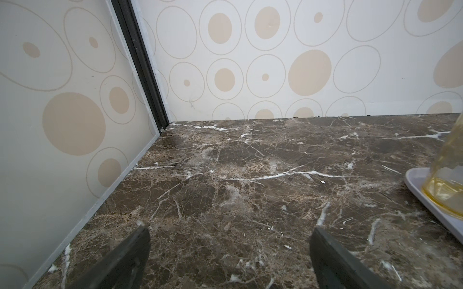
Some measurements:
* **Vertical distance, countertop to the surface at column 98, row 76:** 153 mm
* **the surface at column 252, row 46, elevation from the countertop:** 165 mm
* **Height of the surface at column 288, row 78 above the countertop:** 86 mm
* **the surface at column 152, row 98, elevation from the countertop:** 67 mm
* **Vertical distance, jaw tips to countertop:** 112 mm
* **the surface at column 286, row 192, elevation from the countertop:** 0 mm
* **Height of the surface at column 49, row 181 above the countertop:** 47 mm
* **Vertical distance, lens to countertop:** 206 mm
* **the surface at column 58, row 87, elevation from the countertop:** 156 mm
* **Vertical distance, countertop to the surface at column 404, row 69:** 88 mm
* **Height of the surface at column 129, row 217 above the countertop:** 0 mm
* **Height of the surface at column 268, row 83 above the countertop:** 76 mm
